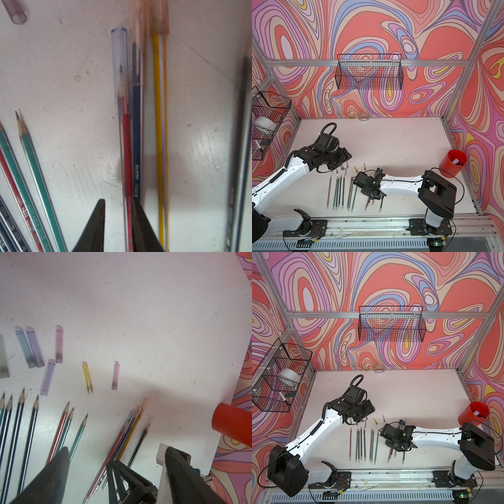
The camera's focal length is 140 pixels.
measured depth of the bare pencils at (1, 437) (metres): 0.191
